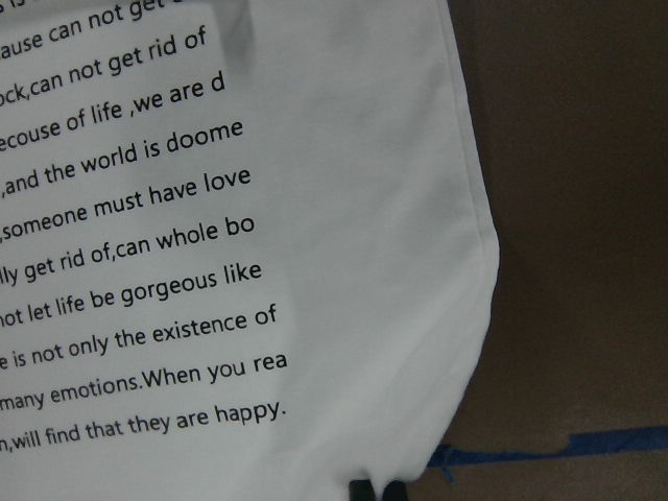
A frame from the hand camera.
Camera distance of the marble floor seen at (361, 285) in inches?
no marble floor visible
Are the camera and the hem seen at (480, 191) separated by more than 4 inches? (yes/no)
yes
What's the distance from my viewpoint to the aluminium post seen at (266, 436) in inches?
aluminium post not visible
